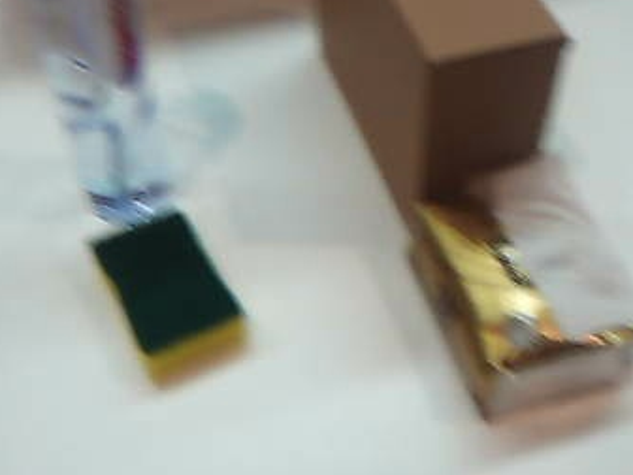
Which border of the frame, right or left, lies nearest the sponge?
left
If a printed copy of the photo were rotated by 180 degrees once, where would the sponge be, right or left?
right
